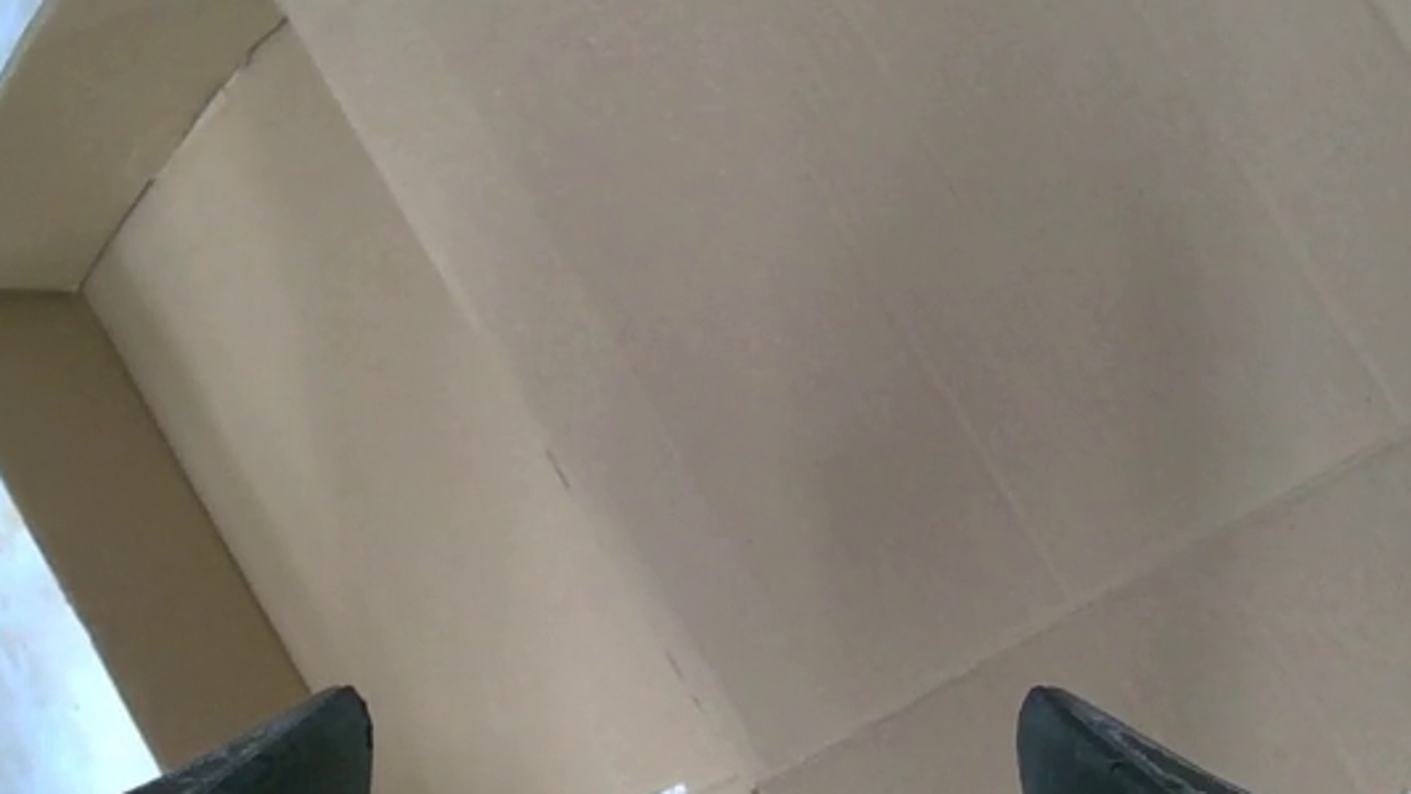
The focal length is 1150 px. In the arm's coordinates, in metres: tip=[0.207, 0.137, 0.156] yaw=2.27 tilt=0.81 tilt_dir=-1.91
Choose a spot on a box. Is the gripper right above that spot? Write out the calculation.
Box: at (790, 329)
Where the gripper would land: (919, 575)
Error right in the picture ≈ -0.029 m
Error up in the picture ≈ 0.048 m
Picture right, in the arm's axes = (cos(yaw), sin(yaw)) = (cos(2.27), sin(2.27)) = (-0.644, 0.765)
Picture up, in the arm's axes = (-sin(yaw), cos(yaw)) = (-0.765, -0.644)
Move = error right · picture right + error up · picture up = -0.029 · (-0.644, 0.765) + 0.048 · (-0.765, -0.644) = (-0.018, -0.053) m
Target = tip + move = (0.207, 0.137) + (-0.018, -0.053) = (0.189, 0.084) m
Length of the move = √((-0.018)² + (-0.053)²) = 0.056 m
Lined up (within 0.02 m)? 0.056 ≥ 0.02, so no
